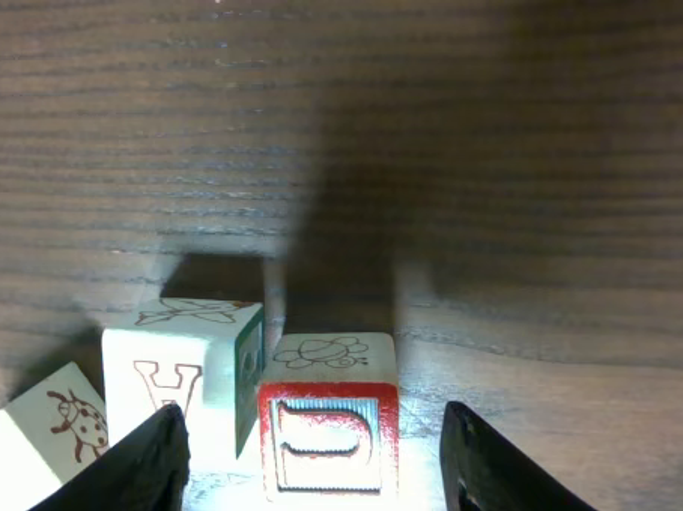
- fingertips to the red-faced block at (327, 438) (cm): 1
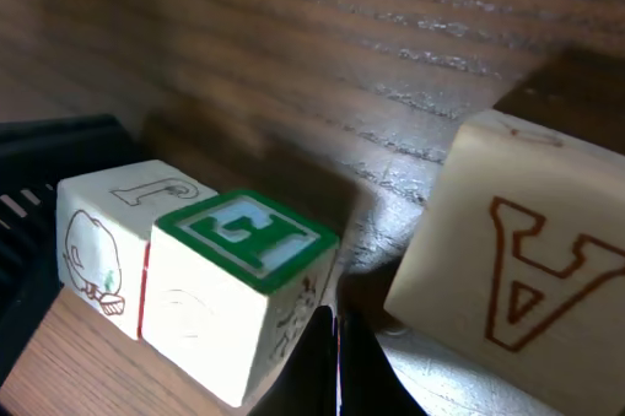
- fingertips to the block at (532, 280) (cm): 6
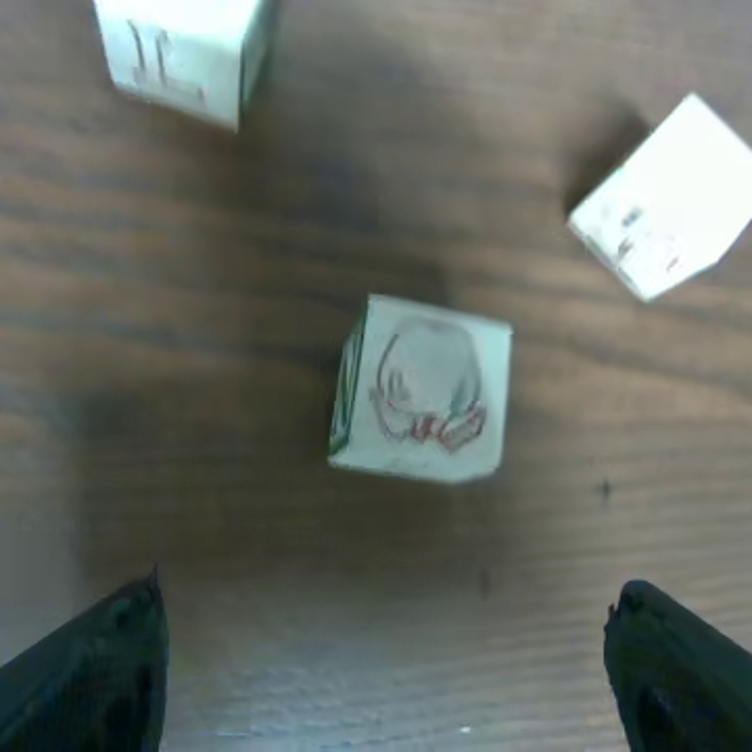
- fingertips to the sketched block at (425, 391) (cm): 5
